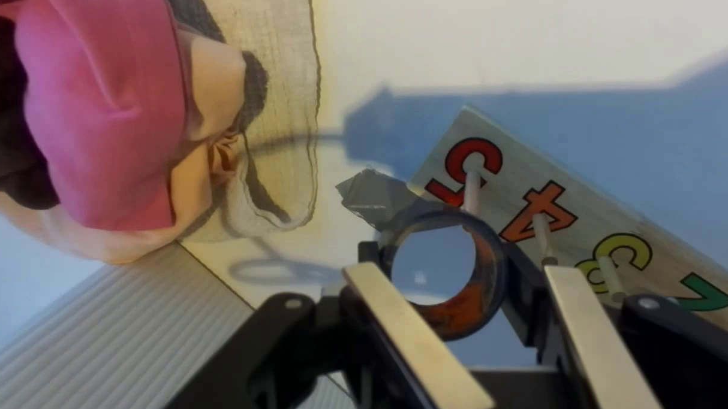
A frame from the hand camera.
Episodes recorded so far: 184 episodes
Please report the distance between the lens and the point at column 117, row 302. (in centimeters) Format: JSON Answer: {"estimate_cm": 25.7}
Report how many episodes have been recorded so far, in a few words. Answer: 184 episodes
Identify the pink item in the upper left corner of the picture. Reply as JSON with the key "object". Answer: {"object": "cloth"}
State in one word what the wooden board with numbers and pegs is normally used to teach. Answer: Counting
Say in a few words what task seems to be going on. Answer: Putting a ring on a peg
